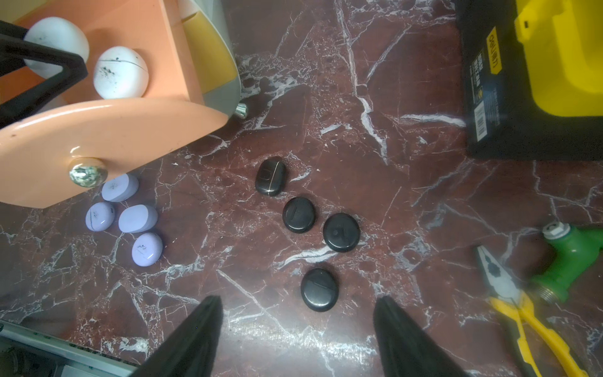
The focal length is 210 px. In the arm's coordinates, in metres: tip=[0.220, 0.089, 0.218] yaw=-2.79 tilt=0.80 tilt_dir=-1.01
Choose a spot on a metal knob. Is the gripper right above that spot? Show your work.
Metal knob: pixel (89, 173)
Going straight down, the gripper lands at: (327, 275)
Gap right in the picture ≈ -0.166 m
Gap up in the picture ≈ 0.075 m
Picture right, in the arm's axes = (cos(yaw), sin(yaw)) = (cos(-2.79), sin(-2.79)) = (-0.939, -0.344)
Picture up, in the arm's axes = (-sin(yaw), cos(yaw)) = (0.344, -0.939)
Move = gap right × picture right + gap up × picture up = -0.166 × (-0.939, -0.344) + 0.075 × (0.344, -0.939) = (0.182, -0.013) m
Target = tip + move = (0.220, 0.089) + (0.182, -0.013) = (0.402, 0.076) m
Length of the move = √(0.182² + (-0.013)²) = 0.182 m
Lined up (within 0.02 m)? 0.182 ≥ 0.02, so no
